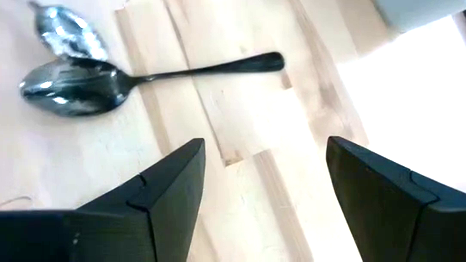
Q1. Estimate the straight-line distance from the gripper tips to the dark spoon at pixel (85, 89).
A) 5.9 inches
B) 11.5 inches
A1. A) 5.9 inches

